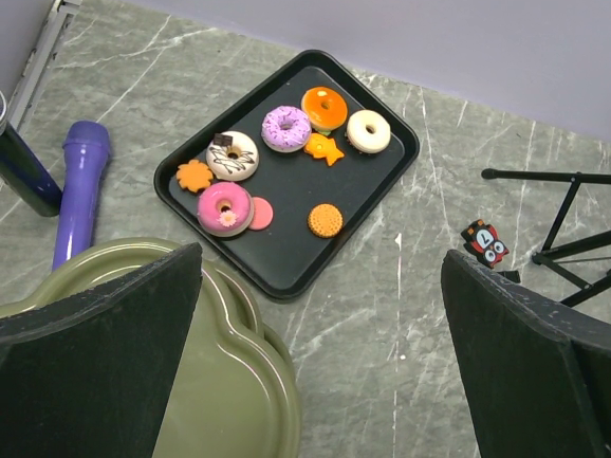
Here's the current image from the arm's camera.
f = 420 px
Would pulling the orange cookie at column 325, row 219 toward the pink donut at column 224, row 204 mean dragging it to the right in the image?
No.
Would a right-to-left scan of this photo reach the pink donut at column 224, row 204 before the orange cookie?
No.
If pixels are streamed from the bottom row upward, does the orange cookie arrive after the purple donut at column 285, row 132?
No.
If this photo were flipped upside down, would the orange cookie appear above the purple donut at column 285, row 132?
Yes.
